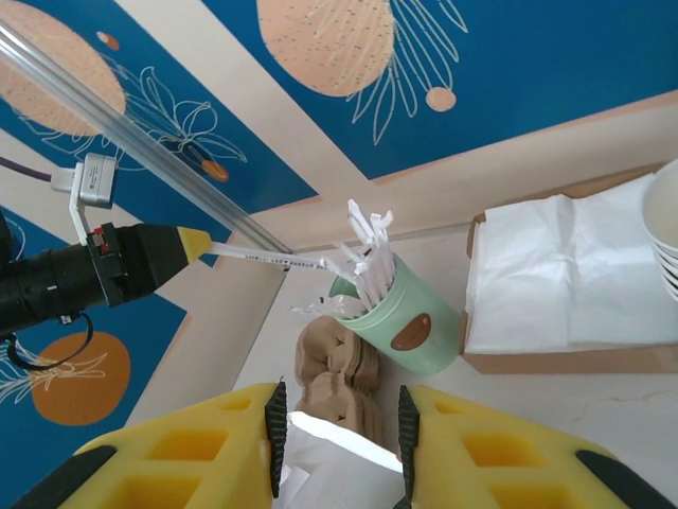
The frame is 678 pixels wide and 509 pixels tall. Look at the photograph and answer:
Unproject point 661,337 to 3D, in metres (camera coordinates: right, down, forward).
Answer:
(0.277, 0.071, 0.352)

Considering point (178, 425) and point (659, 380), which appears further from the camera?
point (659, 380)

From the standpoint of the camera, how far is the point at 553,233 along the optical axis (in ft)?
1.580

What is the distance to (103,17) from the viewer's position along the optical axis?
586 millimetres

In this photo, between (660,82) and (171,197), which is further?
(171,197)

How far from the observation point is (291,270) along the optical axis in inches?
37.23

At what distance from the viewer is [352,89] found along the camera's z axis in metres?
0.533

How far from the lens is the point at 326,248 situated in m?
0.911

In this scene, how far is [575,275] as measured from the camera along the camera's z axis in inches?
17.53

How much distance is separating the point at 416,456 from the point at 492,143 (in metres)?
0.516

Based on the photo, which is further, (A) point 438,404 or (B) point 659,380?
(B) point 659,380

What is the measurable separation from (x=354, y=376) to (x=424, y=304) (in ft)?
0.433

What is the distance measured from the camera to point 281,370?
30.14 inches

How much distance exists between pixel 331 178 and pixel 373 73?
0.238 meters

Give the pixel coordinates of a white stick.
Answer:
(256, 253)

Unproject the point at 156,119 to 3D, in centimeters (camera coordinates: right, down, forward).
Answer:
(-33.0, -24.7, 75.6)

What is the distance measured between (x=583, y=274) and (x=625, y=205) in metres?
0.091

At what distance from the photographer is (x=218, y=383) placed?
907 mm
